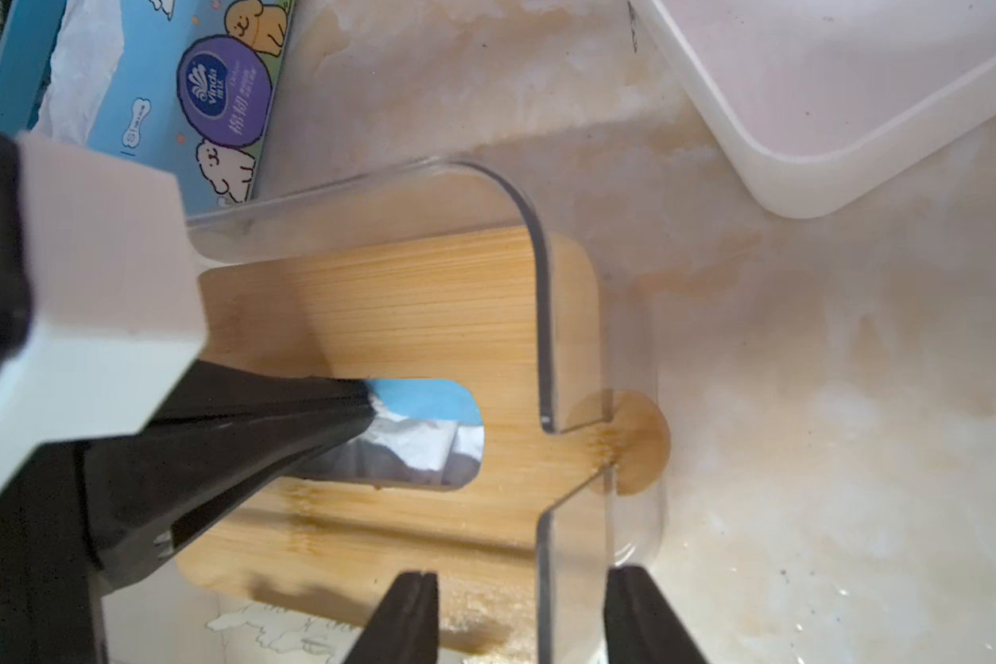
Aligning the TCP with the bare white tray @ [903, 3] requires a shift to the right.
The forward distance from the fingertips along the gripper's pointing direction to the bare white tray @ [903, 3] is 129 mm.
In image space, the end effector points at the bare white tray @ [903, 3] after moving up.
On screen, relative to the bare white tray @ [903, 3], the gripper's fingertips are lower.
